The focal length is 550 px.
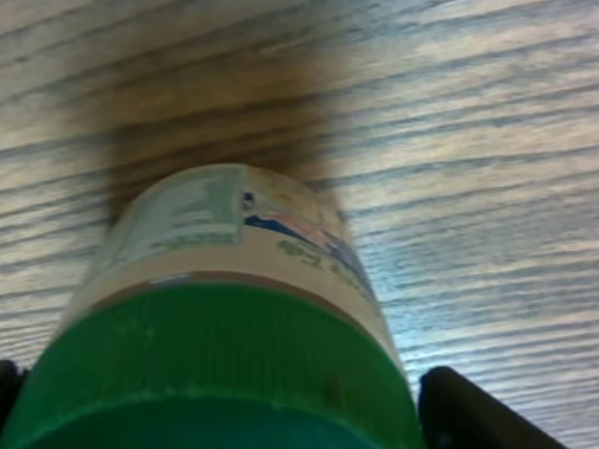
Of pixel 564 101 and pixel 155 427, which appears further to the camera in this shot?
pixel 564 101

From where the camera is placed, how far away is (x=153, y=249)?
0.295 feet

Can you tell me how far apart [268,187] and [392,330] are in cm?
6.4

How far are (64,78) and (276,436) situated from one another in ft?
0.327

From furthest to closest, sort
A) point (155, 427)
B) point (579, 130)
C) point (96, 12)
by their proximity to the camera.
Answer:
1. point (579, 130)
2. point (96, 12)
3. point (155, 427)

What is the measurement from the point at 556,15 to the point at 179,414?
0.120m

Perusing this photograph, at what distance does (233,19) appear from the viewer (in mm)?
122

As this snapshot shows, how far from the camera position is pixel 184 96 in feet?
0.420

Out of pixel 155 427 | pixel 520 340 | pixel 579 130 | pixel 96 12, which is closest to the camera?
pixel 155 427

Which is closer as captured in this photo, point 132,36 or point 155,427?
point 155,427

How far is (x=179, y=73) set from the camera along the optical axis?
0.412 ft

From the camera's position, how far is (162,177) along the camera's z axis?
0.135 meters

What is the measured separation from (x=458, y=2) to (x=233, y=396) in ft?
0.341

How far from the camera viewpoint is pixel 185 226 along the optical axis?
9.6 cm

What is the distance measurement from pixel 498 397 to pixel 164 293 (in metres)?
0.129

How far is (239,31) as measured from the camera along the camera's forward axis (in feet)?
0.404

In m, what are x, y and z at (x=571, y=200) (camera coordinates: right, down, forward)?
(0.069, -0.006, 0.148)

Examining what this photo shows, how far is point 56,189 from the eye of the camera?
0.134m

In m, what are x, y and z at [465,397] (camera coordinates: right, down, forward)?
(0.024, 0.026, 0.085)

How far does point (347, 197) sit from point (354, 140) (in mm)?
15

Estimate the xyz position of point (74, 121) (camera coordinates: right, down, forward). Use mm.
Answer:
(-55, -25, 128)

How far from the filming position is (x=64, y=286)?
0.477 ft

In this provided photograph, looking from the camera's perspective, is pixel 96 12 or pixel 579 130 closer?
pixel 96 12
